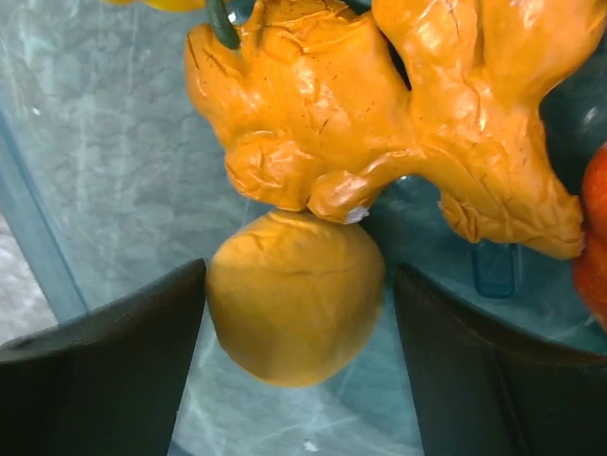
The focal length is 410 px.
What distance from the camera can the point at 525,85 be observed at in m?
0.084

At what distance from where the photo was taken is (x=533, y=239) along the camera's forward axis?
0.093 meters

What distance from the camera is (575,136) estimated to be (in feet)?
0.377

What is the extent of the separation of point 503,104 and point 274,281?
7.6 cm

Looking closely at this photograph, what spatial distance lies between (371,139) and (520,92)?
37mm

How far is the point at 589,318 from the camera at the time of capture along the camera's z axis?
0.134 metres

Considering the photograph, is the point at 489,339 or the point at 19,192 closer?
the point at 489,339

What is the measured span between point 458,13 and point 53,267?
30.4 centimetres

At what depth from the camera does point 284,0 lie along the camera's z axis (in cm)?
11.1

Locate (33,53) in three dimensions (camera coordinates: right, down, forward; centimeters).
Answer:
(-13.7, -8.8, 20.7)

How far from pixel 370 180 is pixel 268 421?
19.4 cm

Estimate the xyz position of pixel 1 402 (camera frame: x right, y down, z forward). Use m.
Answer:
(-0.040, 0.023, 0.056)

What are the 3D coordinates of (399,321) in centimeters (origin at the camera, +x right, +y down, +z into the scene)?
(3.3, 3.2, 13.9)

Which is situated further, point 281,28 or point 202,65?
point 202,65

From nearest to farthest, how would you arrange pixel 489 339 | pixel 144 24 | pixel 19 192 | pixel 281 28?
pixel 489 339
pixel 281 28
pixel 144 24
pixel 19 192

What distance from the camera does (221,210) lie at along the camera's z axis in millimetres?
193

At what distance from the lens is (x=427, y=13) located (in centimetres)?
8.8

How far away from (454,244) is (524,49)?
0.079 meters

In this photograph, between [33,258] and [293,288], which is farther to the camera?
[33,258]

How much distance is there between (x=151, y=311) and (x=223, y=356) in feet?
0.493

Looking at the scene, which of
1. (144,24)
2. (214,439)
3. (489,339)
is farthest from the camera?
(214,439)

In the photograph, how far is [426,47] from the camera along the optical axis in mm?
91

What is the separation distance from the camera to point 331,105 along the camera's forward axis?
10.8 cm
